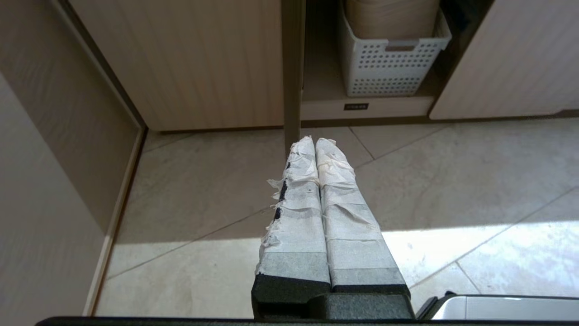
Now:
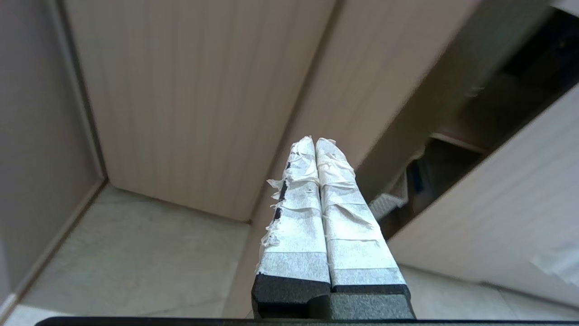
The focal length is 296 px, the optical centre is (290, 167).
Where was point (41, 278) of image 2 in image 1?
[125, 222]
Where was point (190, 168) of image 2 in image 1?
[212, 79]
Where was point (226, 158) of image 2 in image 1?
[241, 50]
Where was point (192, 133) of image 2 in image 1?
[196, 30]
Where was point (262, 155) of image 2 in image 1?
[275, 30]
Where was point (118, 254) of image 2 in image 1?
[180, 187]
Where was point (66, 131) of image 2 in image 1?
[84, 76]
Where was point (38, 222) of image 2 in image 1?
[99, 171]
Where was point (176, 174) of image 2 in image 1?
[201, 91]
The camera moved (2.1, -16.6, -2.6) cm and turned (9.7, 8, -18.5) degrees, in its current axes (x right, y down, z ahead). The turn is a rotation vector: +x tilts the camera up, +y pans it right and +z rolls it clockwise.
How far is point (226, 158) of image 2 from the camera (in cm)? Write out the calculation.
Same point in image 1: (241, 50)
Lens distortion: small
Without the rotation = (241, 50) rotated by (-9.7, -8, 18.5) degrees = (233, 87)
Disparity in y = 87 − 158 = -71 px
Pixels from centre = 87 − 167 = -80 px
Depth = (focal length × move down − pixels from centre × move ahead) ÷ disparity = (296 × (-16.6) − (-80) × (-2.6)) ÷ (-71) = (-4913.6 − 208) ÷ (-71) = -5121.6 ÷ (-71) = 72.1 cm
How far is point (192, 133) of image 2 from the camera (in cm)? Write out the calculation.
Same point in image 1: (196, 30)
Lens distortion: small
Without the rotation = (196, 30) rotated by (-9.7, -8, 18.5) degrees = (198, 54)
Disparity in y = 54 − 133 = -79 px
Pixels from centre = 54 − 167 = -113 px
Depth = (focal length × move down − pixels from centre × move ahead) ÷ disparity = (296 × (-16.6) − (-113) × (-2.6)) ÷ (-79) = (-4913.6 − 293.8) ÷ (-79) = -5207.4 ÷ (-79) = 65.9 cm
